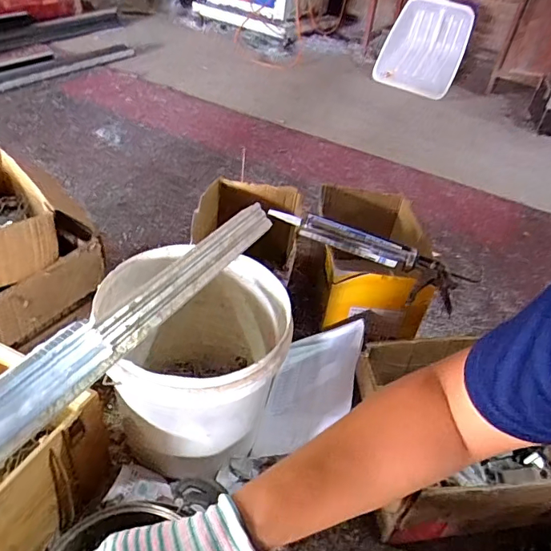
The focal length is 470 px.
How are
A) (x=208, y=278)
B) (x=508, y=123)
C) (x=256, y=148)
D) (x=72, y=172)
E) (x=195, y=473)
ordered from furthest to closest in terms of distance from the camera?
(x=508, y=123), (x=256, y=148), (x=72, y=172), (x=195, y=473), (x=208, y=278)

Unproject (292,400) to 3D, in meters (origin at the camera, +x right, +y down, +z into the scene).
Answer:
(0.035, 0.251, 0.947)

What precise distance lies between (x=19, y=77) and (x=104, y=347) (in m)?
2.312

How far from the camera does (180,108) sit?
89.37 inches

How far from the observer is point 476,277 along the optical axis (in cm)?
140.4

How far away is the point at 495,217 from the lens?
165.9 cm

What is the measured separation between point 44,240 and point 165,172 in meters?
0.875

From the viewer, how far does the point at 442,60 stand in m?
2.591

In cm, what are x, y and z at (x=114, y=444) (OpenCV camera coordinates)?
(-29.4, 30.9, 86.1)

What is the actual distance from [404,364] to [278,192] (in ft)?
1.737

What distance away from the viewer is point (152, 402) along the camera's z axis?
647 mm

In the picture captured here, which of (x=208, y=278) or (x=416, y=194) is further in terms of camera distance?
(x=416, y=194)

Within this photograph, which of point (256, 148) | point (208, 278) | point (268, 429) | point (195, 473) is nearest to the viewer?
point (208, 278)

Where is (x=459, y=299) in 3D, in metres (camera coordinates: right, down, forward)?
(0.504, 0.067, 1.296)

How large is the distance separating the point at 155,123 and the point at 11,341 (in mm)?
1413

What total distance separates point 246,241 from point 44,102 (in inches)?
69.81

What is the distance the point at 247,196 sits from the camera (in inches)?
46.51

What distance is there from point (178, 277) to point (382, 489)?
0.426 meters

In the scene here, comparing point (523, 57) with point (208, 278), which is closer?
point (208, 278)

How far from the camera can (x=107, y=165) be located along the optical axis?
1740mm

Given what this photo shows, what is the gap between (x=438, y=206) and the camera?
1.690 metres

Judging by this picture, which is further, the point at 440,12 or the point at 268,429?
the point at 440,12

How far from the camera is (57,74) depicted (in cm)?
243.0
